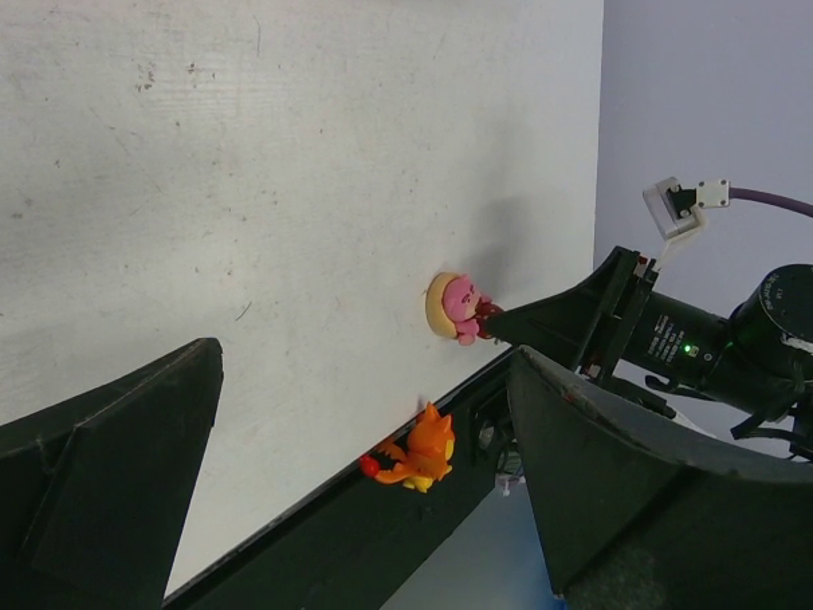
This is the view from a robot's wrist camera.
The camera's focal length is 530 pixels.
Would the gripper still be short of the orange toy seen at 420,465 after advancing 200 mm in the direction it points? nope
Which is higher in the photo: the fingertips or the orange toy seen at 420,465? the fingertips
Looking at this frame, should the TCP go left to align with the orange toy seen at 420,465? nope
